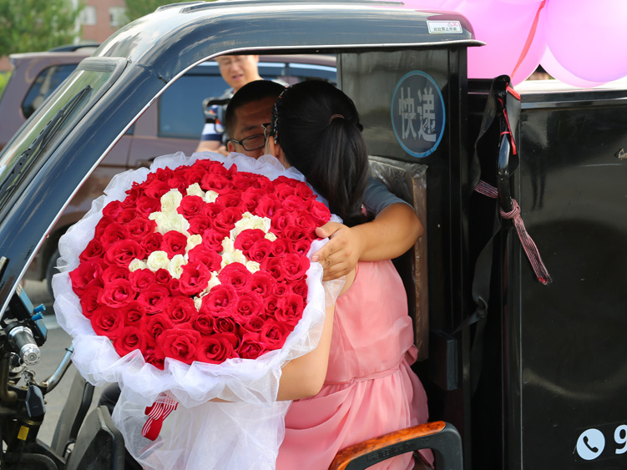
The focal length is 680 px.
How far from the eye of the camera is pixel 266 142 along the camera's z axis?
198 cm

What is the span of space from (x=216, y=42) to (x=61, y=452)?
1.40 metres

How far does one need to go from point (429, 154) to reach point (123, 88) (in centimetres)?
86

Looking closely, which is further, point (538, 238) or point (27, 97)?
point (27, 97)

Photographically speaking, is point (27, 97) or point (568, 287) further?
point (27, 97)

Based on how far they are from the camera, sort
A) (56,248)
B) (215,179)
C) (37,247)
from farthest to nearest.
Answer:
1. (56,248)
2. (215,179)
3. (37,247)

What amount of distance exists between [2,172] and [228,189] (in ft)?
2.09

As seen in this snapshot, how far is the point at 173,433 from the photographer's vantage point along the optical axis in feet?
5.53

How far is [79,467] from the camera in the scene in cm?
166

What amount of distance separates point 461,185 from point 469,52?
48 cm

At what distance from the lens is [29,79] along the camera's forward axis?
560cm

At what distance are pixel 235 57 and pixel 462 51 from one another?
2678 mm

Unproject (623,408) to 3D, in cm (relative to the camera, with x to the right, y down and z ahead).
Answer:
(82, 46, 180)

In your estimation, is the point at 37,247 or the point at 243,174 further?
the point at 243,174

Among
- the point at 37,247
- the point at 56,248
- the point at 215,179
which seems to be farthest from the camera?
the point at 56,248

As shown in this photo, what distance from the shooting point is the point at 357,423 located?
1834mm

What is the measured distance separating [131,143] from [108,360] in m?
4.21

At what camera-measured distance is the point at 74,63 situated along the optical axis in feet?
18.6

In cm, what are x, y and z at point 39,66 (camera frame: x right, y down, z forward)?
(-229, -141, 564)

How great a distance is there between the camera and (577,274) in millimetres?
1714

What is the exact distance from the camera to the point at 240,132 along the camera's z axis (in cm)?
246

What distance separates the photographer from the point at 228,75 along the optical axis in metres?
4.31

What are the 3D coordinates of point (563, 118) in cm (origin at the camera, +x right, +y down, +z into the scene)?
(61, -28, 166)
